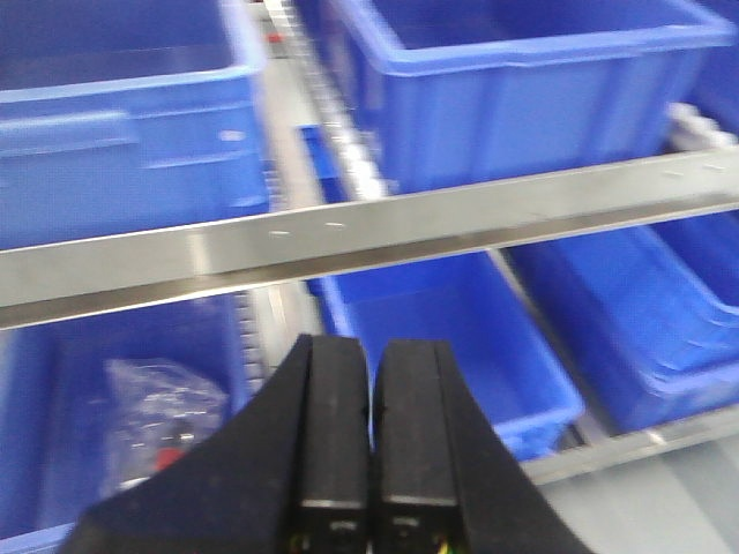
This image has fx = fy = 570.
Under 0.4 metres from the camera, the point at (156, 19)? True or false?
False.

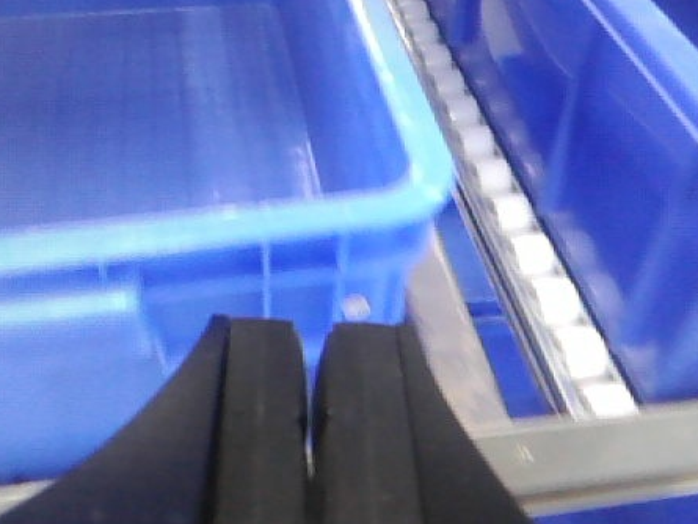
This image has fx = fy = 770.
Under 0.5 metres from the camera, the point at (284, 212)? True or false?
True.

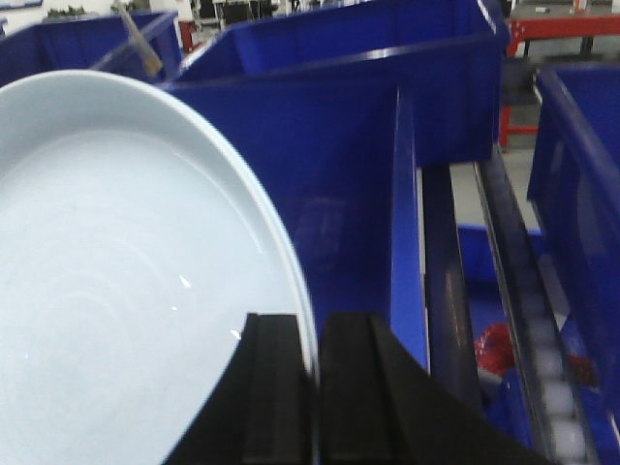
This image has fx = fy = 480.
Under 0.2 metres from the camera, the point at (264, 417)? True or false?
True.

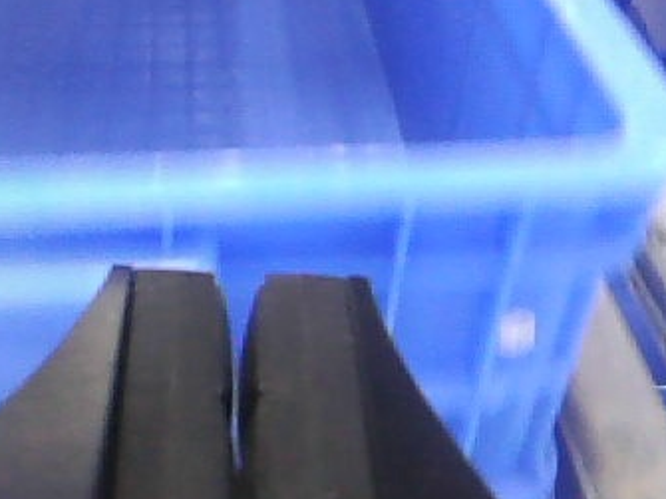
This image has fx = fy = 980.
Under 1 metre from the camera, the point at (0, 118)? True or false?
True.

